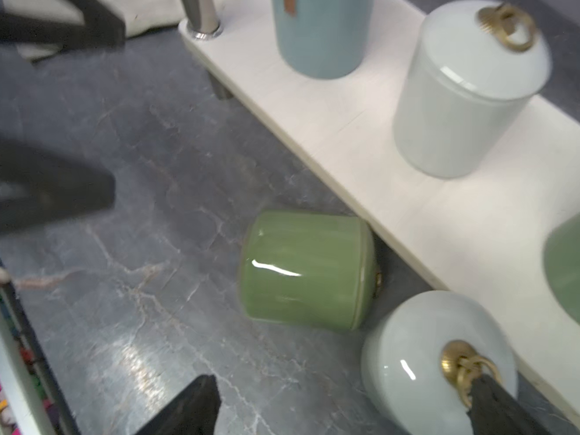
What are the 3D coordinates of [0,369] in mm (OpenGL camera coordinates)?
(-198, -99, -240)

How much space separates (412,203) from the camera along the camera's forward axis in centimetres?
20.1

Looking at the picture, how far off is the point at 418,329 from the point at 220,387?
0.151 m

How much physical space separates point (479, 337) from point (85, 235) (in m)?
0.303

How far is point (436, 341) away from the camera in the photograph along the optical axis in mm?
140

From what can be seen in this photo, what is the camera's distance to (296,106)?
242 mm

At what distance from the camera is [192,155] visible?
0.306 metres

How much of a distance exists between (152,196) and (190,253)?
0.212 ft

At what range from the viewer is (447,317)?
0.147 meters

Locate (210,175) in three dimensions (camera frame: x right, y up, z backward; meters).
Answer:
(-0.072, 0.037, -0.296)

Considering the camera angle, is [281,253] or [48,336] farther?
[48,336]

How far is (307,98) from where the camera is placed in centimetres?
24.5

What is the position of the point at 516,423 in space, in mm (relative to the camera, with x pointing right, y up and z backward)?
(54, -46, -61)

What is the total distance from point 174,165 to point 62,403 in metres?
0.191

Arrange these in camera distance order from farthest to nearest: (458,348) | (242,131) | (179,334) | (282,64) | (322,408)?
(242,131) > (282,64) > (179,334) > (322,408) > (458,348)

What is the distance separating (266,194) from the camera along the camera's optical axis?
0.284m

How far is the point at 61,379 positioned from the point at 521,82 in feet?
1.112

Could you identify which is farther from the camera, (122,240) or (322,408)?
(122,240)

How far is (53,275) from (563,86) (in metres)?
0.573

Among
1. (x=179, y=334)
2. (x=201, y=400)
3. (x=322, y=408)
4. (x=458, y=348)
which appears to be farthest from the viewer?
(x=179, y=334)

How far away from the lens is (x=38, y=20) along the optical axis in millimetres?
136

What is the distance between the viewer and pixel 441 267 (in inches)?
7.12

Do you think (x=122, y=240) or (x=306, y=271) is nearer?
(x=306, y=271)
